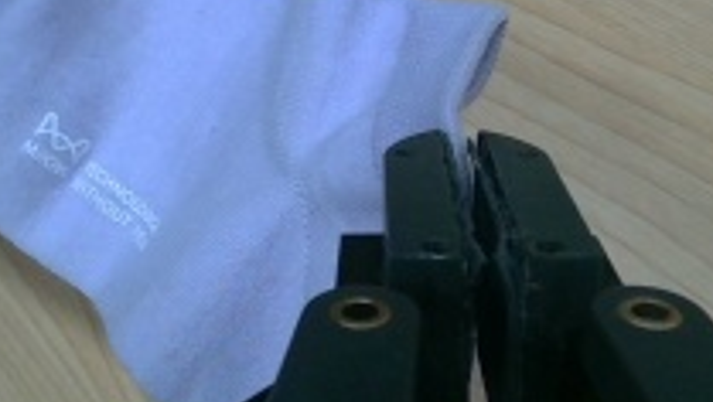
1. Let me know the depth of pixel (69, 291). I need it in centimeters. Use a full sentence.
Pixel (69, 291) lies at roughly 19.2 centimetres from the camera.
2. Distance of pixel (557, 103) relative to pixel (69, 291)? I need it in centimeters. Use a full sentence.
Going straight from pixel (69, 291) to pixel (557, 103) covers 13.3 centimetres.
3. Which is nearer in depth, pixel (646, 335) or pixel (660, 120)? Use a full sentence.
Measured from the camera, the closer of pixel (646, 335) and pixel (660, 120) is pixel (646, 335).
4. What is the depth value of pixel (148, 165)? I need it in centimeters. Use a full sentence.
Pixel (148, 165) lies at roughly 16.7 centimetres from the camera.
